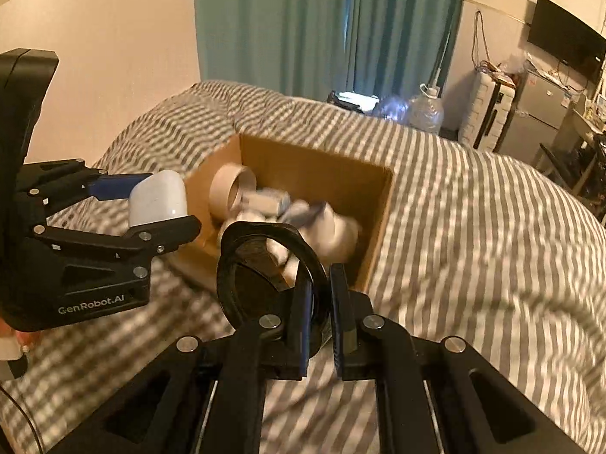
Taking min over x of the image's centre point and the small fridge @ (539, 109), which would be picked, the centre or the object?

The centre.

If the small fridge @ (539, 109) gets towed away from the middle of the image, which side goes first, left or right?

Right.

